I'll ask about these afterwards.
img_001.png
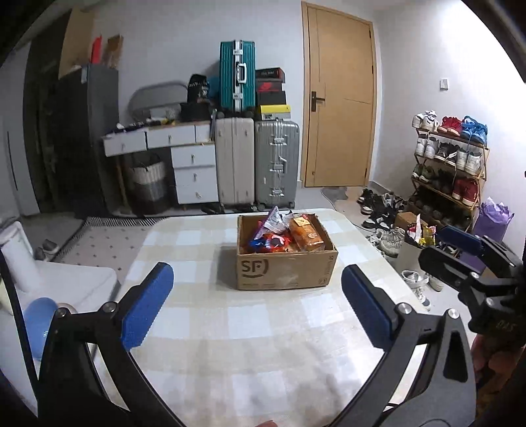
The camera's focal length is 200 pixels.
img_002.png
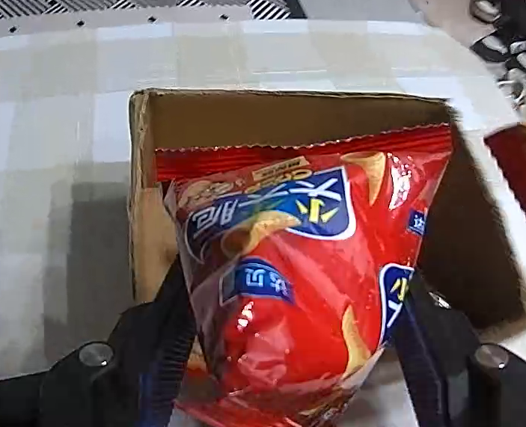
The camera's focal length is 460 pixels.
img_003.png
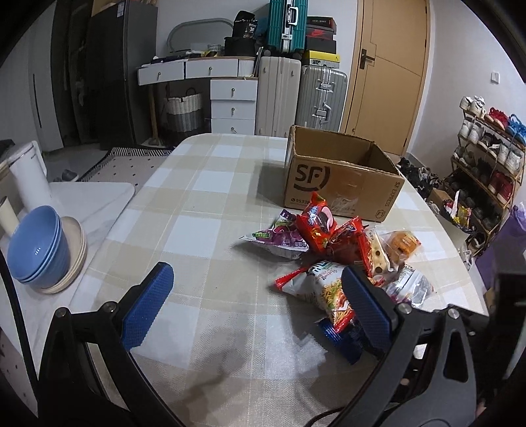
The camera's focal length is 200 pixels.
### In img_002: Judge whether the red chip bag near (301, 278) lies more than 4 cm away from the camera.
Yes.

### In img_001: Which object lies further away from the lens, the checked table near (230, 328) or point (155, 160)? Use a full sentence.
Between the checked table near (230, 328) and point (155, 160), the one lying at greater depth is point (155, 160).

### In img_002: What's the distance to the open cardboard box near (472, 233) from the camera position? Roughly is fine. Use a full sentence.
The picture puts the open cardboard box near (472, 233) at a depth of 26 cm.

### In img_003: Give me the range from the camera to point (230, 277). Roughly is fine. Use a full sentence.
In camera coordinates, point (230, 277) has a depth of 24 cm.

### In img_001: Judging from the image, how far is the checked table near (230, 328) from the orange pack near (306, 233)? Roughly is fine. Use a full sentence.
Measured in 3D, the distance from the checked table near (230, 328) to the orange pack near (306, 233) is 26 cm.

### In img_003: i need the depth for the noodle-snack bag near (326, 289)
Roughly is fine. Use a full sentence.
Looking through the camera, the noodle-snack bag near (326, 289) is about 18 cm away.

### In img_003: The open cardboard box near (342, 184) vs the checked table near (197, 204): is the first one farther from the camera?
No.

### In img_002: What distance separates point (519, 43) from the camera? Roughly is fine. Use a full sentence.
The distance between the camera and point (519, 43) comes out to 127 cm.

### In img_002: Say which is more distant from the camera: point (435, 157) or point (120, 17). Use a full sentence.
When point (435, 157) and point (120, 17) are compared by camera distance, the farther is point (120, 17).

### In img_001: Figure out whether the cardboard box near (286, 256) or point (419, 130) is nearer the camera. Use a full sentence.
For point (419, 130) versus the cardboard box near (286, 256), closer to the camera is the cardboard box near (286, 256).

